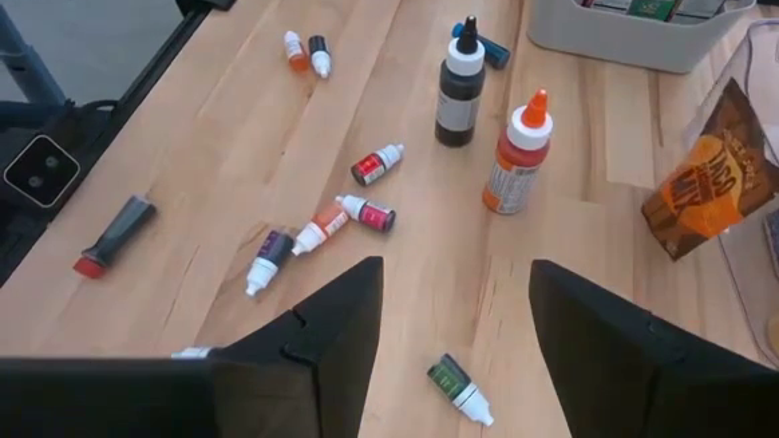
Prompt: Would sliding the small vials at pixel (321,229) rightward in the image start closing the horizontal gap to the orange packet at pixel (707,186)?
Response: Yes

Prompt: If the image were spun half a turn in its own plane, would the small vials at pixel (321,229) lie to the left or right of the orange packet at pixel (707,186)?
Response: Right

